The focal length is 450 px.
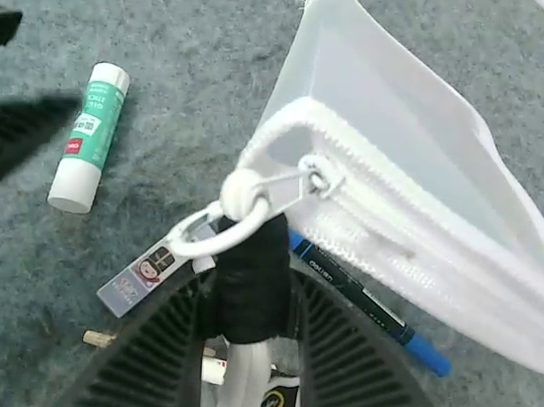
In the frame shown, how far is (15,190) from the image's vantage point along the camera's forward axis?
233 millimetres

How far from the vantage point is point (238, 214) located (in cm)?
11.1

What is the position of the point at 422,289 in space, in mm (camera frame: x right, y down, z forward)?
(46, 26, 138)

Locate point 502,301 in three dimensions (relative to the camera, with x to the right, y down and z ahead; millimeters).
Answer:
(75, 32, 145)

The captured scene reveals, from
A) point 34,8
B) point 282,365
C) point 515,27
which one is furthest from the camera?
point 515,27

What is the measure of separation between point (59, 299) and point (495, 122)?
290 mm

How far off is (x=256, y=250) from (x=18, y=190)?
172 mm

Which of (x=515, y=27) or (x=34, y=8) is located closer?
(x=34, y=8)

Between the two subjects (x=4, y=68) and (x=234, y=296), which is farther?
(x=4, y=68)

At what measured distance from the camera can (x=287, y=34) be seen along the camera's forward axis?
30.7 cm

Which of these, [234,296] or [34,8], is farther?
[34,8]

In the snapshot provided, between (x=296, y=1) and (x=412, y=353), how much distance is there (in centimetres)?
24.3

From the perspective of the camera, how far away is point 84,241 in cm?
22.9

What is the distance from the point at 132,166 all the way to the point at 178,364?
0.17 meters

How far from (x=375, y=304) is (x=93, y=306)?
0.468ft

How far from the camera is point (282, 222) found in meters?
0.12

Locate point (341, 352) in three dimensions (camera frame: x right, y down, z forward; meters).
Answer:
(0.015, 0.032, 0.095)

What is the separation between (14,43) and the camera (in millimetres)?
265

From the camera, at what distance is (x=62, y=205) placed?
22.7 cm

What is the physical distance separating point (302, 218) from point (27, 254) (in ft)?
0.53

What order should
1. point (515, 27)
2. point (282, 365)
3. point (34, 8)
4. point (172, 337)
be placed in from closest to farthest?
point (172, 337)
point (282, 365)
point (34, 8)
point (515, 27)

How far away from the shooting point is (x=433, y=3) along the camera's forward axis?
1.133 feet

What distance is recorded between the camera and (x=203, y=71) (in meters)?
0.28
